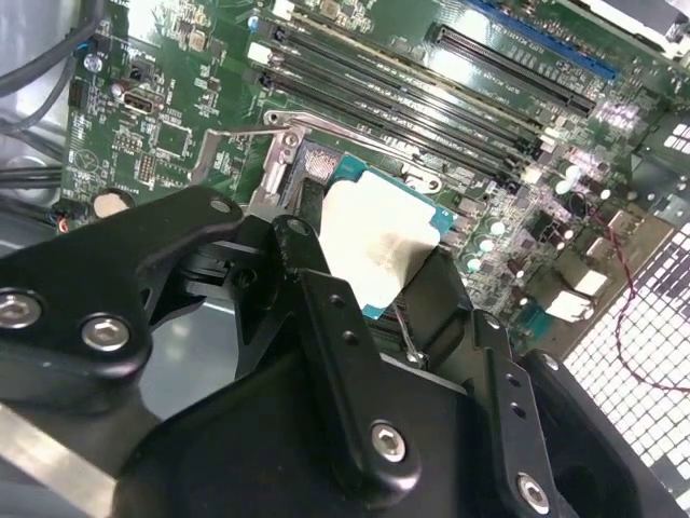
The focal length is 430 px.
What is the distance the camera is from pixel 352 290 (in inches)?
3.65

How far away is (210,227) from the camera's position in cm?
9.6

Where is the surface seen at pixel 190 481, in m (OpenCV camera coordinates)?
(-0.019, 0.028, 0.053)

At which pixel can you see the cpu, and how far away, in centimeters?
(371, 243), 14.5 centimeters

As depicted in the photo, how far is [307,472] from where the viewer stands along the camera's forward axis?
0.061 meters

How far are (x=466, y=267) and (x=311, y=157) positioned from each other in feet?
0.390

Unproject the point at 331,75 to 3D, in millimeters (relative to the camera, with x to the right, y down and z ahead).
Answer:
(-6, -89, 208)

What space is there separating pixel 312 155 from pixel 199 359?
125mm

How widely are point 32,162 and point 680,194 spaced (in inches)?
13.94

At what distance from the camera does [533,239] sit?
26.2 centimetres

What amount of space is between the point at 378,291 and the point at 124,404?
0.105 meters

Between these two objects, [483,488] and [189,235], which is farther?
[189,235]

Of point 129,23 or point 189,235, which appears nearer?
point 189,235

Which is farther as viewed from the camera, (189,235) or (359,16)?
(359,16)

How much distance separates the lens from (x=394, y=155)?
231 millimetres

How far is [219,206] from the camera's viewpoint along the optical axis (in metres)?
0.105

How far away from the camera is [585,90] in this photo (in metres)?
0.219

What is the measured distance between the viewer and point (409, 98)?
21.6cm
